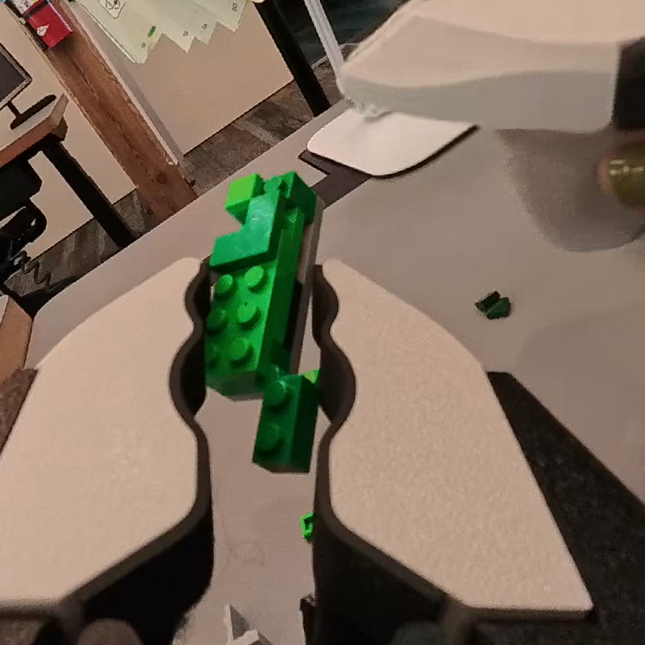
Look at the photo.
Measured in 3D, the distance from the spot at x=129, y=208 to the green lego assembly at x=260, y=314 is 3610 millimetres.
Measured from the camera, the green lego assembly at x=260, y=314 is 115 millimetres away.
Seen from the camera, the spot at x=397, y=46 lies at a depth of 120 millimetres.
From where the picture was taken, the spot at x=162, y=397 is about 87 millimetres away.
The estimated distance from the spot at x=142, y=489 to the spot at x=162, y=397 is 17 millimetres.
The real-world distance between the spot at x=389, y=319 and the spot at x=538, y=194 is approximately 48 millimetres.
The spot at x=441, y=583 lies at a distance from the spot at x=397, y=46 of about 97 millimetres.
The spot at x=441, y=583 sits 67 millimetres from the camera.
